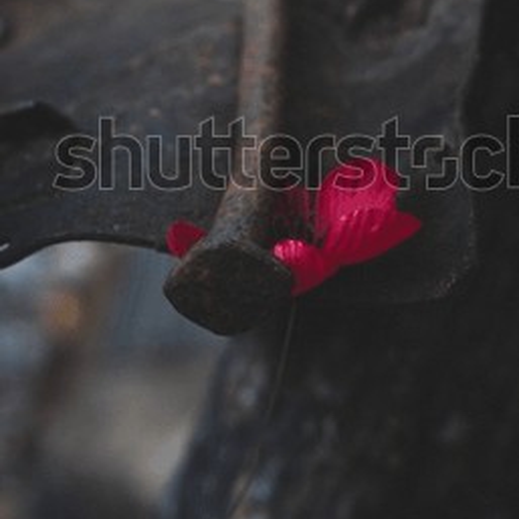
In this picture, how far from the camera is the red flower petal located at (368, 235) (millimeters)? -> 256 millimeters
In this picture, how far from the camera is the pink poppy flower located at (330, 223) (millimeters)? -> 259 millimeters
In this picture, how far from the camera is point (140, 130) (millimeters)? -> 284 millimeters
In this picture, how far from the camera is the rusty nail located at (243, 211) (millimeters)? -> 252 millimeters
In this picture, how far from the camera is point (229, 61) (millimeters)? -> 296 millimeters
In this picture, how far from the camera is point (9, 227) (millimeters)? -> 268 millimeters
